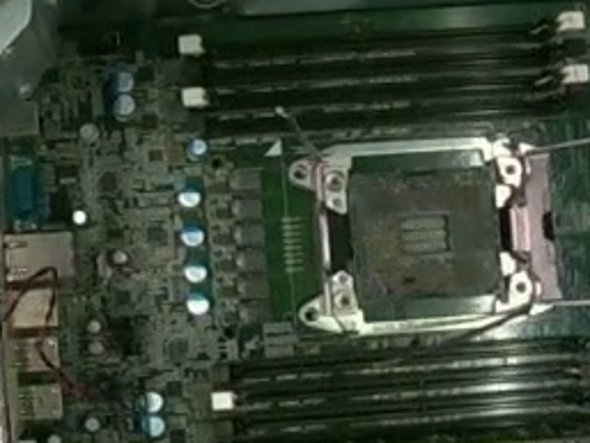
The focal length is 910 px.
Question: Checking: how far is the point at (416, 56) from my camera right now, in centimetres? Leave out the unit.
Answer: 37.8

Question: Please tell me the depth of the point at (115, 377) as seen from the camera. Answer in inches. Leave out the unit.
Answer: 13.7

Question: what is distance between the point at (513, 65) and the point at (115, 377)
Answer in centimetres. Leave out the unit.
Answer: 20.1

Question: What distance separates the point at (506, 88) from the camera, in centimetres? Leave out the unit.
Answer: 38.2

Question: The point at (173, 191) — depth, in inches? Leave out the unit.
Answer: 14.1

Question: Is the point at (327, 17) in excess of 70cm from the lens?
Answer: no

